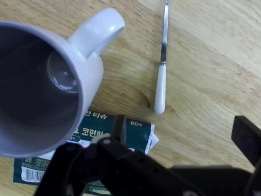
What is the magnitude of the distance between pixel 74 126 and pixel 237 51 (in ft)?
0.678

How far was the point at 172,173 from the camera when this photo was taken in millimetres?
80

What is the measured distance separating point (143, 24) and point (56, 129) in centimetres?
14.8

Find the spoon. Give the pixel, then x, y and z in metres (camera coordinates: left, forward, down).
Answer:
[160, 89], at (-0.037, 0.243, -0.010)

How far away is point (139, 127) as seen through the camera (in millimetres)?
241

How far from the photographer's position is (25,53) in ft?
0.608

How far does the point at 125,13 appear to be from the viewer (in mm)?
226

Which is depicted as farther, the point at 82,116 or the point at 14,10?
the point at 14,10

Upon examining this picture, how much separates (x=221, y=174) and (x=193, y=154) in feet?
0.633

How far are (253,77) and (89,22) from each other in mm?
211

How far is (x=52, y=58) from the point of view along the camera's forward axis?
9.15 inches

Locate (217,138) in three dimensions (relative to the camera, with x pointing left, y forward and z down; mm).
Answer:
(-118, 264, 55)

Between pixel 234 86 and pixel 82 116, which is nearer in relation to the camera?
pixel 82 116

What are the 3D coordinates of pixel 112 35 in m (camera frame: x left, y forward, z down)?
(0.013, 0.142, -0.044)

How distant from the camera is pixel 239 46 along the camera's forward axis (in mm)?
231

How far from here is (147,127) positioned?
24.3 centimetres

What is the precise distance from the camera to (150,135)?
0.241 m

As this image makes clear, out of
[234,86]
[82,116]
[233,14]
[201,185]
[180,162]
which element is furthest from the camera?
[180,162]
